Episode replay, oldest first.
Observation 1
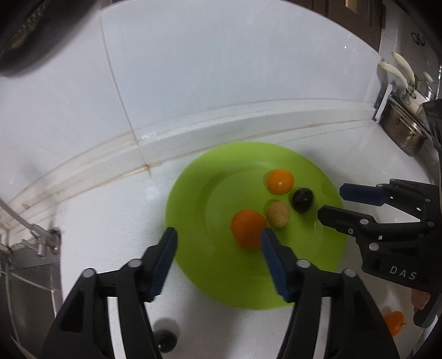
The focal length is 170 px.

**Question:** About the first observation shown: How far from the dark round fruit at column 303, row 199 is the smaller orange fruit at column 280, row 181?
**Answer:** About 35 millimeters.

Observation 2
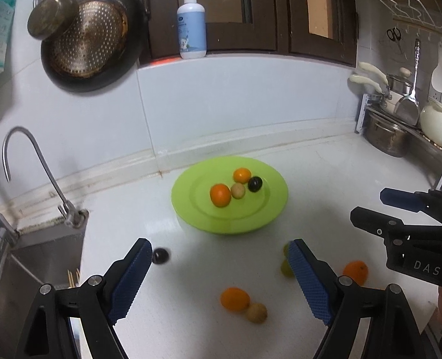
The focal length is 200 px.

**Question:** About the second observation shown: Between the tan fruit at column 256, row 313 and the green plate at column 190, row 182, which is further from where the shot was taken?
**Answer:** The green plate.

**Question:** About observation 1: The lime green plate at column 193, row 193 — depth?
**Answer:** About 203 millimeters.

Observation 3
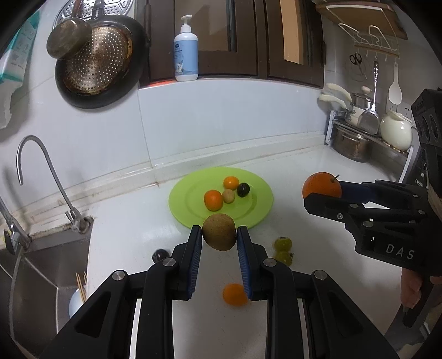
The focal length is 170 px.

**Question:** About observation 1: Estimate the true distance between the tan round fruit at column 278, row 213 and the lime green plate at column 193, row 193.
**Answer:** About 101 millimeters.

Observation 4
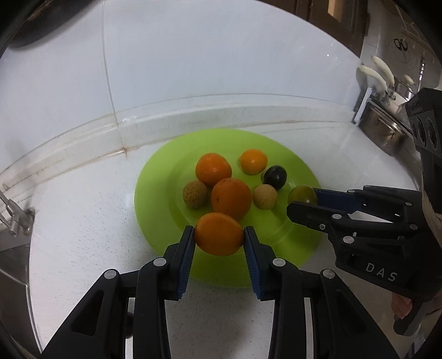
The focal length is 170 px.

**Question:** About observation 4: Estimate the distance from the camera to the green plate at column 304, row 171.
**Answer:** About 209 millimeters.

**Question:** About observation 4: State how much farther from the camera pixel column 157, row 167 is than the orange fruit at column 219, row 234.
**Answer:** About 88 millimeters.

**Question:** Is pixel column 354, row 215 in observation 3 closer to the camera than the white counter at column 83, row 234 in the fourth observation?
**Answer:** Yes.

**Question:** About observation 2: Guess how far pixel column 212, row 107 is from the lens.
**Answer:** About 425 millimeters.

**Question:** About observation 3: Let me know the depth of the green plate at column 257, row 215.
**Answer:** About 304 millimeters.

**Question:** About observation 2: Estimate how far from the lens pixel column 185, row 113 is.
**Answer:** About 414 millimeters.

